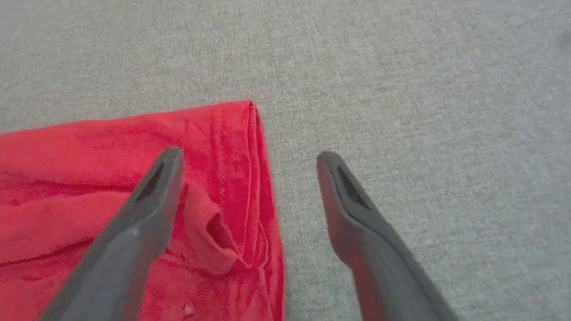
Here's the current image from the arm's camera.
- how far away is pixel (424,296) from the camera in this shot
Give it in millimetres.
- around 69 millimetres
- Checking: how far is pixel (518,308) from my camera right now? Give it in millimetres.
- around 127 millimetres
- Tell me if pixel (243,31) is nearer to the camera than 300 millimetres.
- yes
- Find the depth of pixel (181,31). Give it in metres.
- around 0.194 metres
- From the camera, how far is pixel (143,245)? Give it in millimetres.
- around 75 millimetres
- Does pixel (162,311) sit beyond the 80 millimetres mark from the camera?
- yes
